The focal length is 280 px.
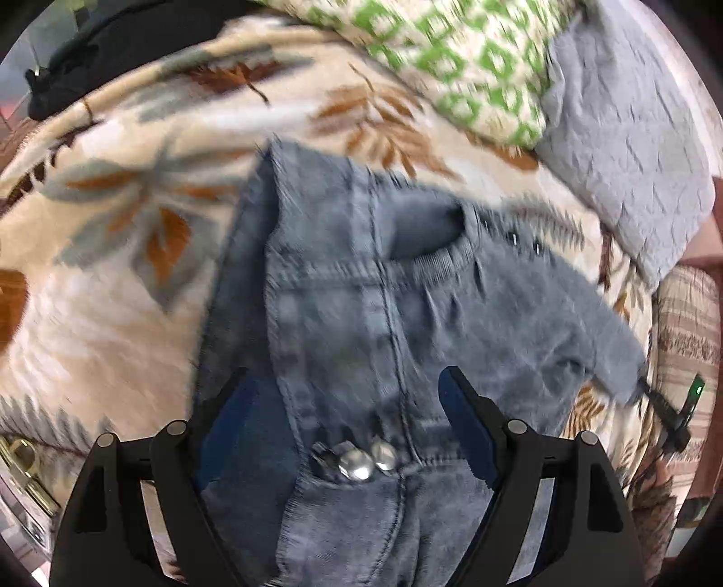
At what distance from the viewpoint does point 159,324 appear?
5.13 inches

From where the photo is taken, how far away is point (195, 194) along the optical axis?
15.1 cm

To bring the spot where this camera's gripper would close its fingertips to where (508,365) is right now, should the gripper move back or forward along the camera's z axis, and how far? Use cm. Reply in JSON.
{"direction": "forward", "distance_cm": 3.0}

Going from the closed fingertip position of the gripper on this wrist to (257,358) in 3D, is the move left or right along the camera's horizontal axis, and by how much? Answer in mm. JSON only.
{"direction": "left", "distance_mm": 45}

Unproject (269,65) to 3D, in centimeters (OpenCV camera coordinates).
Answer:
(-7.3, -21.5, 18.6)

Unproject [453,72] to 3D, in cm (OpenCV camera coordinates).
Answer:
(10.8, -22.8, 20.2)

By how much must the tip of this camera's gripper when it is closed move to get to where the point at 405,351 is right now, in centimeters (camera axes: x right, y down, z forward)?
(3.1, -0.5, 1.4)

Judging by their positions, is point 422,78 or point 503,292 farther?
point 422,78

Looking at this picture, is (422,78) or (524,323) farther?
(422,78)

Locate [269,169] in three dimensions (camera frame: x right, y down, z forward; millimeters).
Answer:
(-48, -76, 151)

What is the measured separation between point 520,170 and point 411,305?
268 mm

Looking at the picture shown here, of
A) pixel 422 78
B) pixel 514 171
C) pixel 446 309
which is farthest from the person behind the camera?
pixel 514 171

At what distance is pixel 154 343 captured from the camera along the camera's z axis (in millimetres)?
127

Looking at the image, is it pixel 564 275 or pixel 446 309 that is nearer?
pixel 446 309

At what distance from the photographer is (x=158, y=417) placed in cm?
11.7

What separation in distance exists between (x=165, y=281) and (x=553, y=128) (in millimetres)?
434

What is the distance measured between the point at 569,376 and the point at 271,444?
231mm

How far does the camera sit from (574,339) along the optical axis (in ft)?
0.590

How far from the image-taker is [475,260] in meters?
0.168

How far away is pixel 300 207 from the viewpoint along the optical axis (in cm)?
14.5

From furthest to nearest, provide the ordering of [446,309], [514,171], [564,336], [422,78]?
[514,171]
[422,78]
[564,336]
[446,309]

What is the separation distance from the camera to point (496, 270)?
17.2cm

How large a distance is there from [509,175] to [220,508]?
38.6 cm

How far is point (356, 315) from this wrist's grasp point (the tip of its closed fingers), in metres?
0.027

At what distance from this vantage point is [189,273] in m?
0.142

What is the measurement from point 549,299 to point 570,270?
4.8 centimetres

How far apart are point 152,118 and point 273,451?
0.239m
